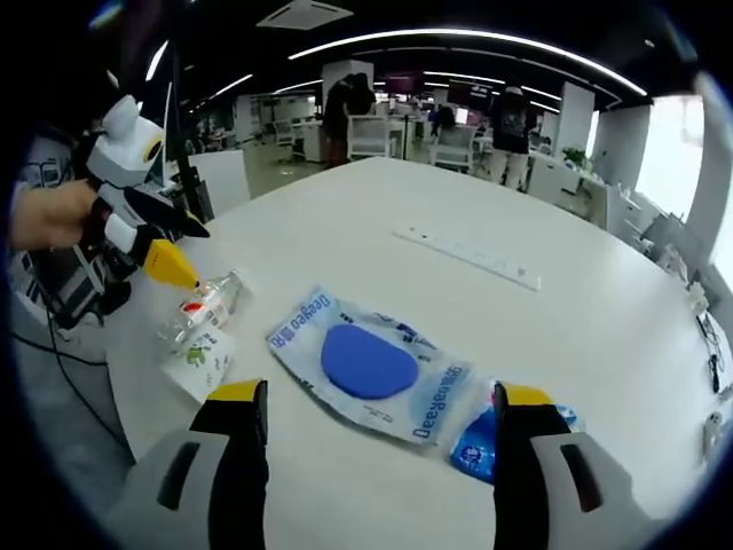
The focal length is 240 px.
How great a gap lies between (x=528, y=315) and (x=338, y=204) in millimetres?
484

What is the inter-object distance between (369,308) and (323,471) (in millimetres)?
207

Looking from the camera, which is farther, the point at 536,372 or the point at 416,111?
the point at 416,111

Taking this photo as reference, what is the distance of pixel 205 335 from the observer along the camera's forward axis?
0.671 ft

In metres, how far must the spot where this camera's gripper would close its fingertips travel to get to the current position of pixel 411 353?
0.14

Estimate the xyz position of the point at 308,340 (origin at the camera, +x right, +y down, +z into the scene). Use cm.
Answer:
(-8.0, 7.1, 26.6)

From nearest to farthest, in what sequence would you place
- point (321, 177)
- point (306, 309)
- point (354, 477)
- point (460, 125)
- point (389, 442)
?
point (354, 477) < point (389, 442) < point (306, 309) < point (321, 177) < point (460, 125)

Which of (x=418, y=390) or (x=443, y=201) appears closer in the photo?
(x=418, y=390)

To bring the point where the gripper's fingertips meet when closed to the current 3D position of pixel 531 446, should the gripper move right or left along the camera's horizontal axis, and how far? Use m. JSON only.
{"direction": "right", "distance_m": 0.040}

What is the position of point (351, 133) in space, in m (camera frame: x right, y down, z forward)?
(-0.330, -1.791, 2.574)

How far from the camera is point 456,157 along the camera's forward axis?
239.3 cm

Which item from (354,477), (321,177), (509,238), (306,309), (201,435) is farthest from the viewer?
(321,177)

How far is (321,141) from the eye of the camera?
11.532ft

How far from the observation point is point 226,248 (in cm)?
42.8

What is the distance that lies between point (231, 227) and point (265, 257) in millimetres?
196

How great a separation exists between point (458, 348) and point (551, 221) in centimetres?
60.2

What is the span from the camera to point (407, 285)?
0.35 metres

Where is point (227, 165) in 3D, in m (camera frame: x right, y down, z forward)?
(-1.240, -0.939, 1.550)

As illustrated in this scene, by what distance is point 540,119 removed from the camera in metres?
3.34

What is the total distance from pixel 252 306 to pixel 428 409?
0.27 m

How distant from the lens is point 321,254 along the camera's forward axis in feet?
1.35

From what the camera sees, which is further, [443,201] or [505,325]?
[443,201]

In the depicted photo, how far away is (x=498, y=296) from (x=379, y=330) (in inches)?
7.74

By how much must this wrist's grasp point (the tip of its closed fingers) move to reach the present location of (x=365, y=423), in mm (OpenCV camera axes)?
(-22, 73, 62)

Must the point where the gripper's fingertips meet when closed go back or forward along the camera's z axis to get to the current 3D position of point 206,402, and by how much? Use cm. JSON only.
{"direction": "back", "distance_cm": 5.3}

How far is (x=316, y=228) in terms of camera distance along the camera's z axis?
0.48 metres

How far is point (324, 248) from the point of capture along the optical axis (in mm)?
428
